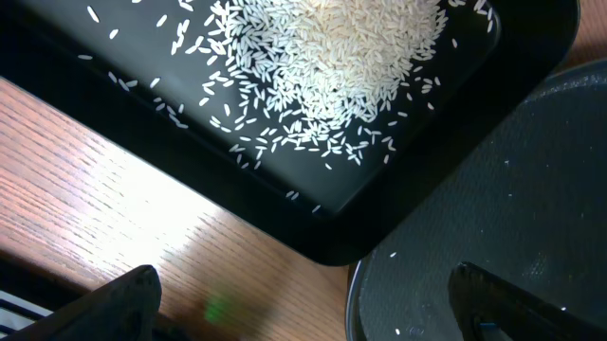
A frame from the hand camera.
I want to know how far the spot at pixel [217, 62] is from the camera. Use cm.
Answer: 17
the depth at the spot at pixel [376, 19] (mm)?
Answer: 169
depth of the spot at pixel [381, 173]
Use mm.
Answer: 208
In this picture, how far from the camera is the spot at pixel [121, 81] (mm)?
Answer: 162
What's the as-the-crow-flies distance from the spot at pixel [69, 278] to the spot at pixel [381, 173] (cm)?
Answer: 22
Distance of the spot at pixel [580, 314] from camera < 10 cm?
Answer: Nope
